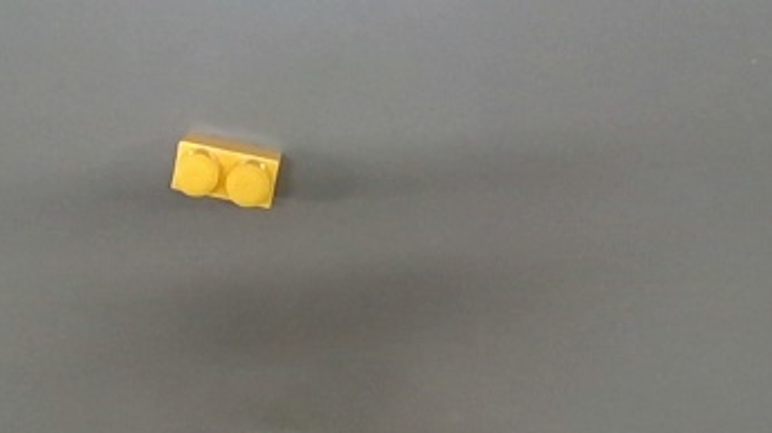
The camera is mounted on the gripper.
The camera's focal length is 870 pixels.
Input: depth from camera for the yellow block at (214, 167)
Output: 0.524 m
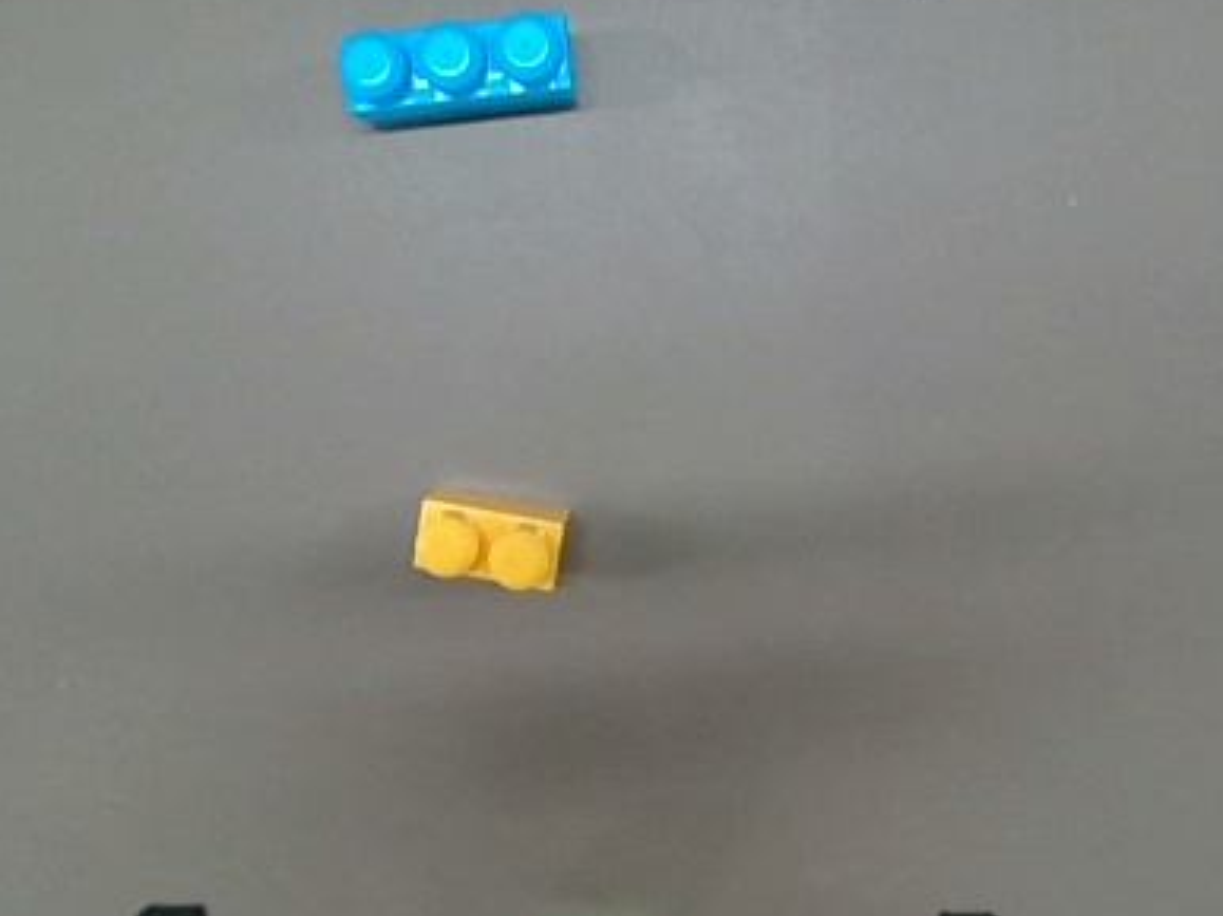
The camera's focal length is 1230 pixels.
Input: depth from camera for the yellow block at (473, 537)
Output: 0.529 m
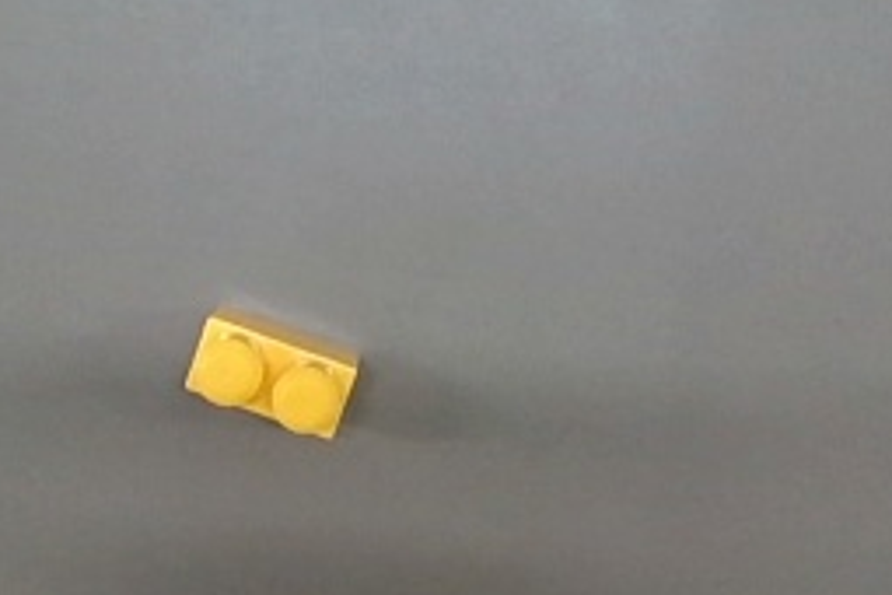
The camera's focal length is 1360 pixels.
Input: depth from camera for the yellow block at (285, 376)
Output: 0.526 m
